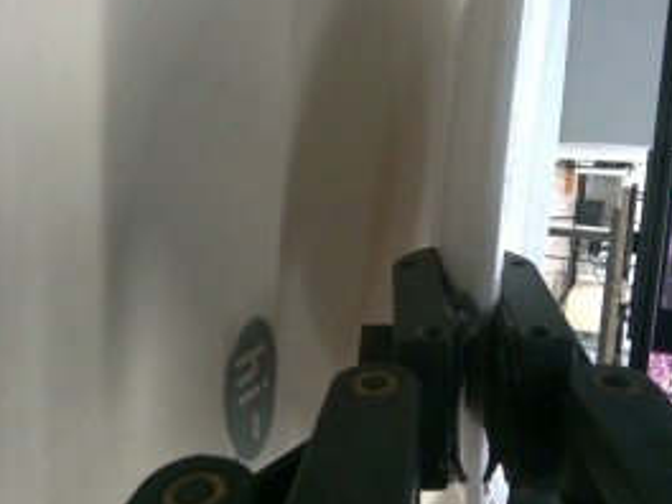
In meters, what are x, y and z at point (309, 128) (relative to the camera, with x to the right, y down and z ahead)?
(-0.006, -0.029, 0.134)

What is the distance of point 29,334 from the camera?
0.081 meters

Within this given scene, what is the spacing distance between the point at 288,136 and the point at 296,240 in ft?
0.078

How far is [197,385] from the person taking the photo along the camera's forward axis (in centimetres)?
10.8

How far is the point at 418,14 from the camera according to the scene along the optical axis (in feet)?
0.597

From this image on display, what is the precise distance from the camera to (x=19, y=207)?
0.259ft

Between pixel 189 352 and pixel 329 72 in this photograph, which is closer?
pixel 189 352

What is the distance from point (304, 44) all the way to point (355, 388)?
0.292ft

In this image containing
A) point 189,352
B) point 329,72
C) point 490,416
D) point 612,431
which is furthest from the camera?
point 329,72

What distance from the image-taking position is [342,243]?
0.495 ft

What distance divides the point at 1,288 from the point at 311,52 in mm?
84

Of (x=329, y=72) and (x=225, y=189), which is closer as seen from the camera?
(x=225, y=189)

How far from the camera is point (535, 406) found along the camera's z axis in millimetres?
73

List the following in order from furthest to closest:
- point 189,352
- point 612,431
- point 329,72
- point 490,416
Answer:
1. point 329,72
2. point 189,352
3. point 490,416
4. point 612,431

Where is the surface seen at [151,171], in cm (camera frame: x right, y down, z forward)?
(-3.0, -1.3, 9.6)

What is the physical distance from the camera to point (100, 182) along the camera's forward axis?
8.9 centimetres

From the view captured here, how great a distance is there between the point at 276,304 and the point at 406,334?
0.177 feet

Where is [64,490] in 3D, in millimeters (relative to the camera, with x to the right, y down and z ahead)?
(-40, 35, 86)

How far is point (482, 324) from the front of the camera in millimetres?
87

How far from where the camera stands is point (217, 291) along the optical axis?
11.1 centimetres

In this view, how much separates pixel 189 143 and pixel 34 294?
0.119 feet

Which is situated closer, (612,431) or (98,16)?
(612,431)

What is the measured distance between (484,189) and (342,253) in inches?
2.74
